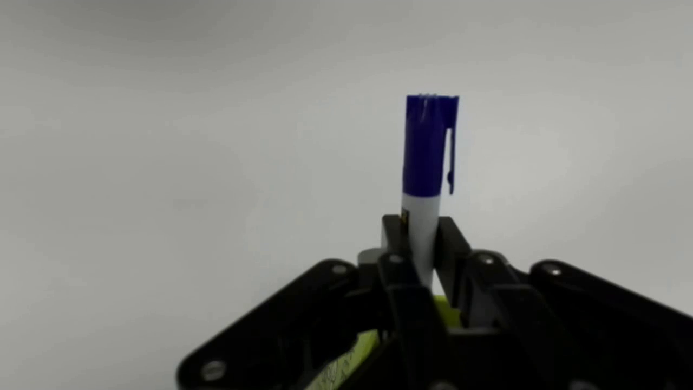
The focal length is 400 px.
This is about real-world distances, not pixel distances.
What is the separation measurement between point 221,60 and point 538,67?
1.017ft

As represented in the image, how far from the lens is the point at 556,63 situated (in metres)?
0.415

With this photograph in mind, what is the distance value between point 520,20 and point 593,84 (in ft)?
0.335

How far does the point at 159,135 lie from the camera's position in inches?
10.84

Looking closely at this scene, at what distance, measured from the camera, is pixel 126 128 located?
27.1 cm

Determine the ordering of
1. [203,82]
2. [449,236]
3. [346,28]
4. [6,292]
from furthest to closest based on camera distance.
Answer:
[346,28], [203,82], [6,292], [449,236]

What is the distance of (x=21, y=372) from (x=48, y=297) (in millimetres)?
39

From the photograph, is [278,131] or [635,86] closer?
[278,131]

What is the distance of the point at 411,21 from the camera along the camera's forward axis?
37.8 cm

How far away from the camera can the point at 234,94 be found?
11.88 inches

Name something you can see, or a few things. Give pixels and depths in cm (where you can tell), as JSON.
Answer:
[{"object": "cup", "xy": [346, 362]}, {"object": "marker", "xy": [422, 146], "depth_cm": 14.7}]

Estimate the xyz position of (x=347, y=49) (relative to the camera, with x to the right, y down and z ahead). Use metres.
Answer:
(-0.001, -0.129, 0.346)

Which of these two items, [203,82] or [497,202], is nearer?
[203,82]

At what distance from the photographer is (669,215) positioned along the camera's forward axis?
38.9 cm

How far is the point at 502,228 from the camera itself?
33.0cm

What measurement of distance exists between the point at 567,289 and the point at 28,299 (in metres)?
0.269

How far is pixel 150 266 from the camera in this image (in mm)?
247

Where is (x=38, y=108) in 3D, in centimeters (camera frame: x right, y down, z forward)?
(-20.2, -5.8, 25.9)
